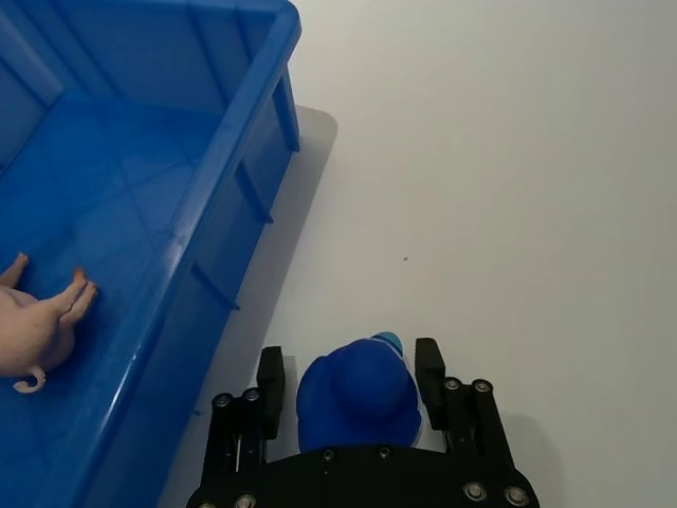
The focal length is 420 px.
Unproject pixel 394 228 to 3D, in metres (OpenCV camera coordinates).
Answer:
(0.029, -0.013, 0.210)

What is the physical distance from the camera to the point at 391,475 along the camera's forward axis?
0.105 meters

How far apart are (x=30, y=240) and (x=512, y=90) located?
280 millimetres

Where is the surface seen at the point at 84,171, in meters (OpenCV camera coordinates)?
(-0.142, -0.046, 0.232)

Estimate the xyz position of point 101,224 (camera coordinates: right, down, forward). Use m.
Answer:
(-0.123, -0.016, 0.216)

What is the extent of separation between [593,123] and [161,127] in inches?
9.75

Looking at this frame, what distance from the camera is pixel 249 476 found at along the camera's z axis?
10.6cm

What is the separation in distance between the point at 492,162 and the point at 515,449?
14.1cm

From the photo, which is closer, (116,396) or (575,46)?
(116,396)

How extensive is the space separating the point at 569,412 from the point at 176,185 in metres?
0.216

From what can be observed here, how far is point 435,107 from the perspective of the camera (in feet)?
0.797

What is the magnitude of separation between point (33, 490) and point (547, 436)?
0.204 m

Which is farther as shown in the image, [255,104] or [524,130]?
[524,130]

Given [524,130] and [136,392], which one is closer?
[136,392]

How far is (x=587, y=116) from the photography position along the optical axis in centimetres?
23.4

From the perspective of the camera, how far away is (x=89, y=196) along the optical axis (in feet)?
0.737

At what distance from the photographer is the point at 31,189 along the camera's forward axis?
0.229 m

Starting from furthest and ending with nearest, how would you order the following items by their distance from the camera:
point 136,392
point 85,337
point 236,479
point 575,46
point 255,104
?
point 575,46, point 85,337, point 255,104, point 136,392, point 236,479

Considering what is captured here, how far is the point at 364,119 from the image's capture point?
0.792 feet

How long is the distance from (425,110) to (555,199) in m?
0.087

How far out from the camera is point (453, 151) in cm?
22.8

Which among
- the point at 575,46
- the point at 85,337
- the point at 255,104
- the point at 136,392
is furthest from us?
the point at 575,46

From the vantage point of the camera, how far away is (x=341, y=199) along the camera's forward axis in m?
0.218
